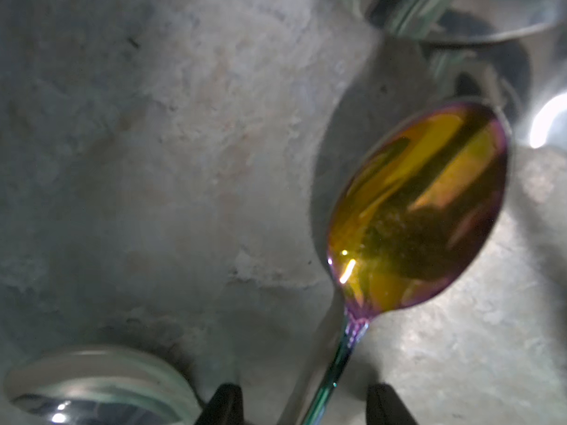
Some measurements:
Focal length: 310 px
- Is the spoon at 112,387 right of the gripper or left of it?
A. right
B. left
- B.
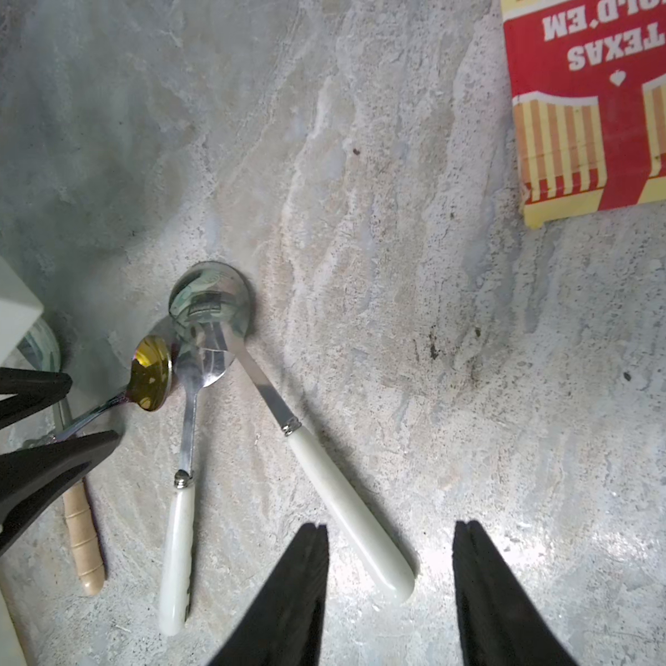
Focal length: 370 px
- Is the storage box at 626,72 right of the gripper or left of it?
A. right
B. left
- A.
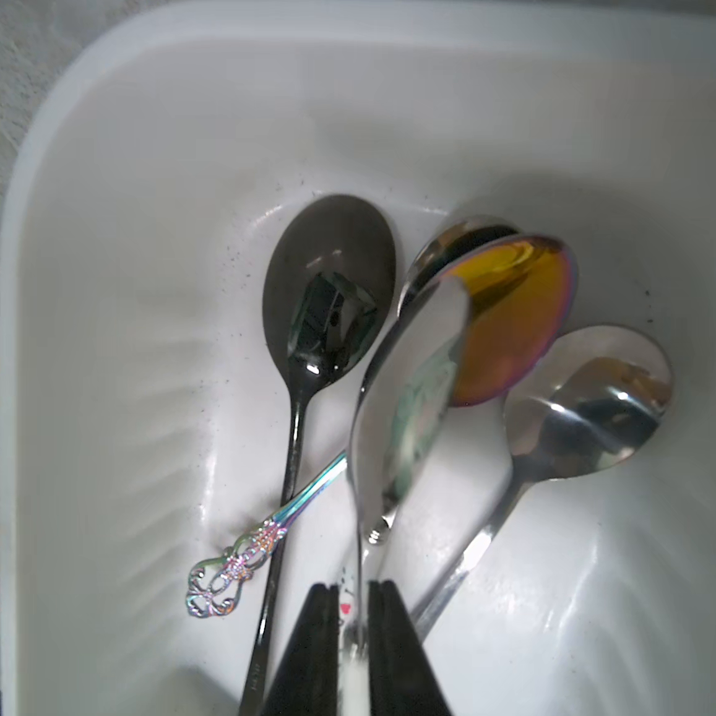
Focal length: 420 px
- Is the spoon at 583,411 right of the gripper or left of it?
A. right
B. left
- A.
